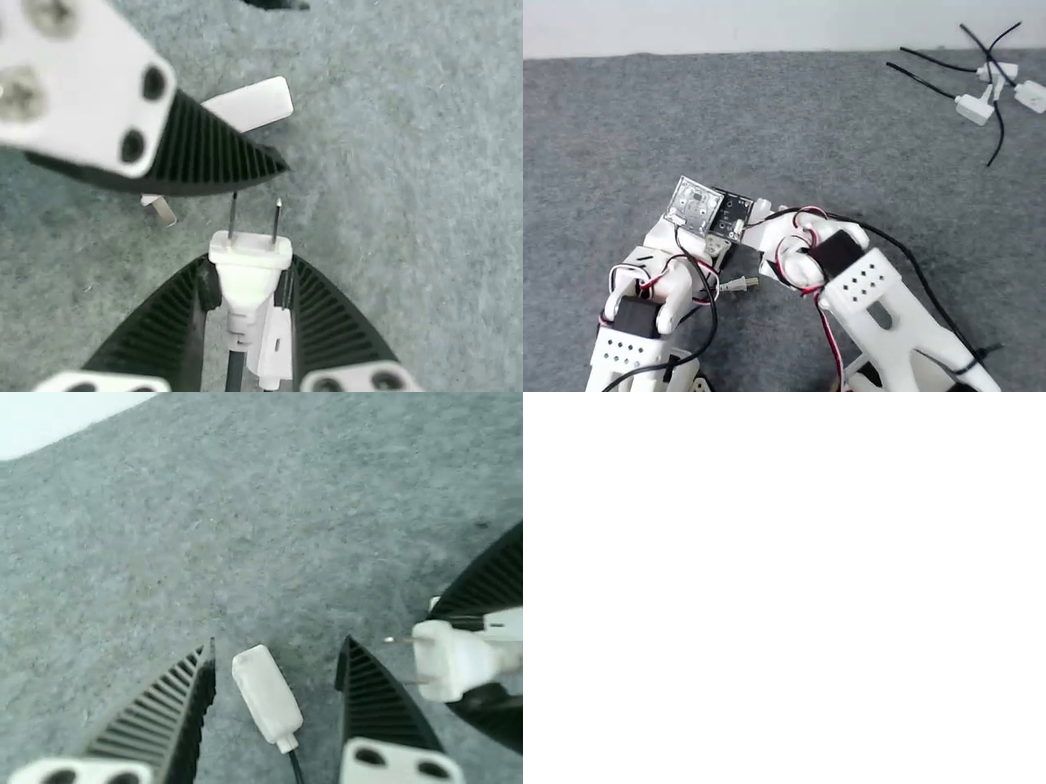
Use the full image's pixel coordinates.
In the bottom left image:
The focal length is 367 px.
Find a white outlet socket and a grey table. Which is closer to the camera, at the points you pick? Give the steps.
White outlet socket: pixel (265, 699), depth ≈ 19.4 cm
Grey table: pixel (245, 515), depth ≈ 28.6 cm
Depths: 19.4 < 28.6
Closer: white outlet socket
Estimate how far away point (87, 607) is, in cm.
28.4
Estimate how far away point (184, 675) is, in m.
0.106
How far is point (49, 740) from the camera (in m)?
0.243
